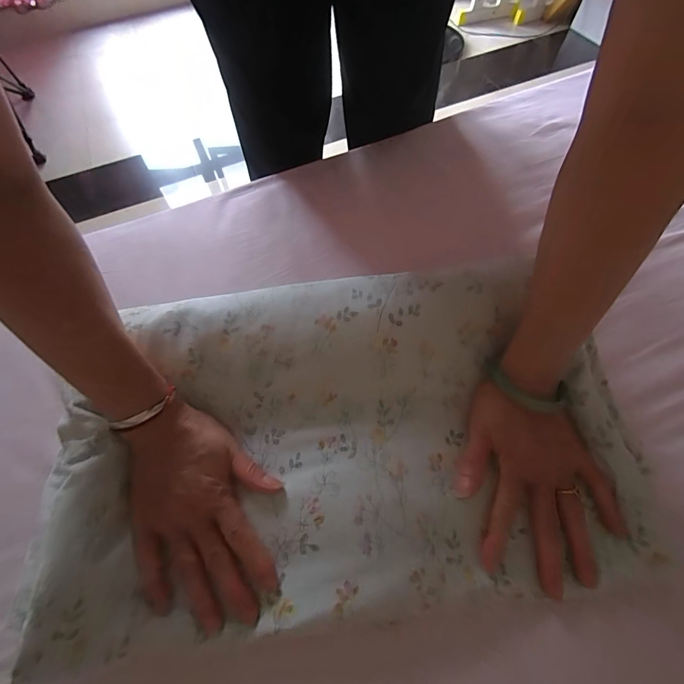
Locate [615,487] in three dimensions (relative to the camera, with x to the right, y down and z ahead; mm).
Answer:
(225, 118, 321)

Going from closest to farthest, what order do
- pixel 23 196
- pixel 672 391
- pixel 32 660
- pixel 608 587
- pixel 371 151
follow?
pixel 23 196 → pixel 32 660 → pixel 608 587 → pixel 672 391 → pixel 371 151

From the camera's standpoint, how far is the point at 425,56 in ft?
1.641

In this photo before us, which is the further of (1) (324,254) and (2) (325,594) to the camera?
(1) (324,254)

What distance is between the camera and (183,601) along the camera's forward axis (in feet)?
0.971

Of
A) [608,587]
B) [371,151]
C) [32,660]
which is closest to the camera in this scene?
[32,660]

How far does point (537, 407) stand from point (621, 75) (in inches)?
9.90

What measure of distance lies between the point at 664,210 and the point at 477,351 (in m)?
0.173

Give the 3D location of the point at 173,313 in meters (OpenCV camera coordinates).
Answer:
(-0.167, -0.029, 0.349)

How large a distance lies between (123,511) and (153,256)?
301 millimetres

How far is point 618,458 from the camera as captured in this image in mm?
319

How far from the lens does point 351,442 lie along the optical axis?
0.338m

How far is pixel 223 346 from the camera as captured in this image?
1.118 feet

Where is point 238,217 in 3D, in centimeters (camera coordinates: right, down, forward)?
(-14.8, -17.8, 49.0)

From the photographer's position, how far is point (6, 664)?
0.965 feet

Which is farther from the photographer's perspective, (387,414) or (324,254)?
(324,254)

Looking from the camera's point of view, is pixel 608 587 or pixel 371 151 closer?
pixel 608 587

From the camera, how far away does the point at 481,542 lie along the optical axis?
0.316 meters

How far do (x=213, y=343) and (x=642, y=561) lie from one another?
1.314 ft

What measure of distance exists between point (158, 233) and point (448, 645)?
537 mm

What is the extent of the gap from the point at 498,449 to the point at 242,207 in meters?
0.434

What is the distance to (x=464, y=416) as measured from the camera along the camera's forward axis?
0.355 meters

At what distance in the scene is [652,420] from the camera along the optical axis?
1.239ft
